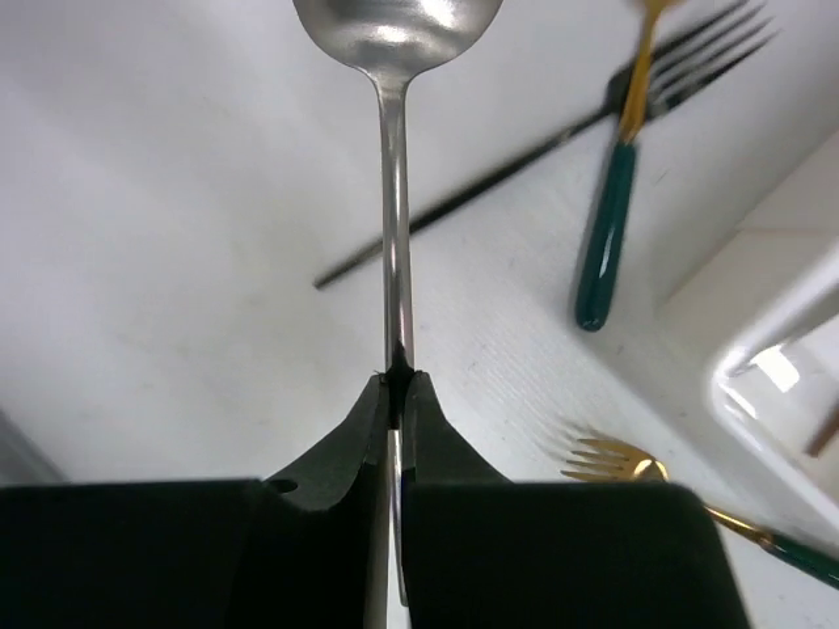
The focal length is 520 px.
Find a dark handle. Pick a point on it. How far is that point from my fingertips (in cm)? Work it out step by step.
Where the fingertips would meet: at (403, 385), depth ≈ 14.9 cm
Dark handle: at (598, 278), depth ≈ 22.9 cm
Forward = object depth - fingertip depth = 22.9 - 14.9 = 8.0 cm
Right of the fingertips ≈ 8.3 cm
Down from the fingertips ≈ -3.7 cm
Total distance = sqrt(forward^2 + right^2 + down^2) = sqrt(8.0^2 + 8.3^2 + (-3.7)^2) = 12.1 cm
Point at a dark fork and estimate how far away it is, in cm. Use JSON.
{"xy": [683, 71], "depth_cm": 21.7}
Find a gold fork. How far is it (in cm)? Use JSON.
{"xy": [610, 459], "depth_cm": 25.1}
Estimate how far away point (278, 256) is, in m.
0.25
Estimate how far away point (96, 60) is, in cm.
24.8
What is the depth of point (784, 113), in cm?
21.8
